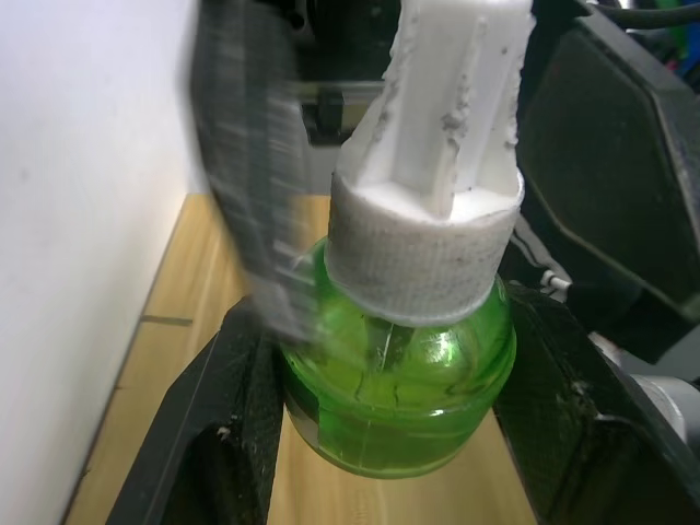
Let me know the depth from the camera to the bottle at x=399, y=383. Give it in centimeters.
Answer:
I'd say 6.4 cm.
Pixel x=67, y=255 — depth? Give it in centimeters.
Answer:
Close to 28.1 cm.
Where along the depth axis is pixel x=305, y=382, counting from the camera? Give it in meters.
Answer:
I'd say 0.067 m.
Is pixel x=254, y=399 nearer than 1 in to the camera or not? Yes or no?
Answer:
No.
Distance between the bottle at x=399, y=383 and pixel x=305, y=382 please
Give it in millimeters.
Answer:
Approximately 14 mm.
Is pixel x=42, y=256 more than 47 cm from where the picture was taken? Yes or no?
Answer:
No.
